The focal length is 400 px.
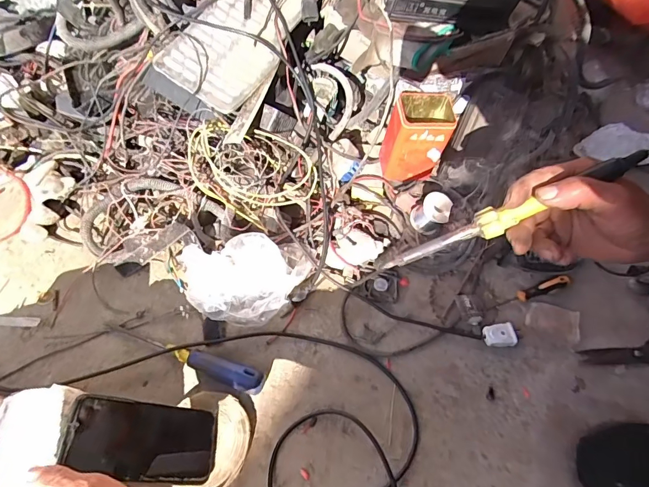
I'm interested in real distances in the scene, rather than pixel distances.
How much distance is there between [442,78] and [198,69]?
1.335 feet

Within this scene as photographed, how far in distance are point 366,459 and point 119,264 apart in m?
0.46

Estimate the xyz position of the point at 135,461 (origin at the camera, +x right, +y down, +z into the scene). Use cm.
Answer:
(-19.2, 22.2, 42.5)

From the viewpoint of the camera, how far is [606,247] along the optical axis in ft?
1.21

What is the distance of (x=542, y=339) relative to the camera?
572 mm

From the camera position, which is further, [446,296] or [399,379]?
[446,296]

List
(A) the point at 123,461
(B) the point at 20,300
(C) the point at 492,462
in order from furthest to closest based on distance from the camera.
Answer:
(B) the point at 20,300
(C) the point at 492,462
(A) the point at 123,461

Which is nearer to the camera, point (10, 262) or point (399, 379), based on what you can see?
point (399, 379)

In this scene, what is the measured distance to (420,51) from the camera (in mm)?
588

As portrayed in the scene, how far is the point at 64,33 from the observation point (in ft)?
2.44

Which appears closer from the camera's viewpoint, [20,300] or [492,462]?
[492,462]

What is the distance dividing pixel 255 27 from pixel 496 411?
2.169ft

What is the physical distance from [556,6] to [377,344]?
60.2 centimetres

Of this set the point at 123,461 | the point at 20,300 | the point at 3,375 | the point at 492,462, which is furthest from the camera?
the point at 20,300

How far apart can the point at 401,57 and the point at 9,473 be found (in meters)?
0.66

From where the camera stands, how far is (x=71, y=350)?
583 millimetres

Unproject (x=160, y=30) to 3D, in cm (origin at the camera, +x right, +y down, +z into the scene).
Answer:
(-26.8, -35.0, 66.2)

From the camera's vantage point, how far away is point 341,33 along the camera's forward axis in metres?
0.64

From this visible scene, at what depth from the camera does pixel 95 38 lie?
0.73 metres

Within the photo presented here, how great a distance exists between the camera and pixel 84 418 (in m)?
0.41

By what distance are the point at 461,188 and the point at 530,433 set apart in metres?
0.38

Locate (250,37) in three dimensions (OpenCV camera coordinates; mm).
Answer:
(-113, -319, 619)

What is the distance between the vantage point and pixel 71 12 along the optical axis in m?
0.73
